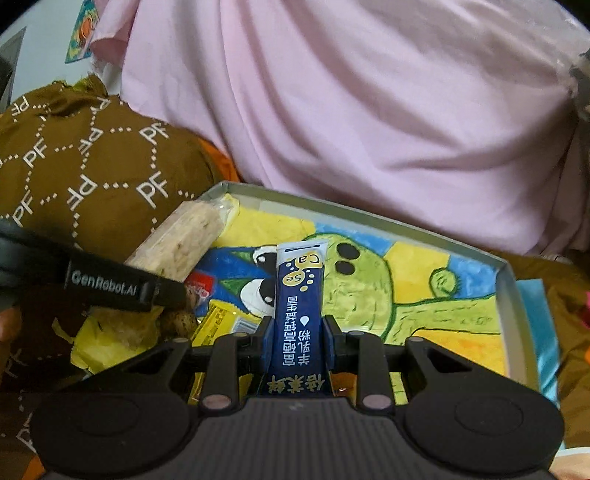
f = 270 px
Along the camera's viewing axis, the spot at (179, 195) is 0.243 metres out.
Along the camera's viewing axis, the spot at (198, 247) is 0.205 metres out.
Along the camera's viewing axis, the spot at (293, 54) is 0.293 metres out.
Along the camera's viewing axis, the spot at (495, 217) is 0.306 metres out.
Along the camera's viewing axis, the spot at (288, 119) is 0.310 metres out.
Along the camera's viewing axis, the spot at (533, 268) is 0.261 metres out.
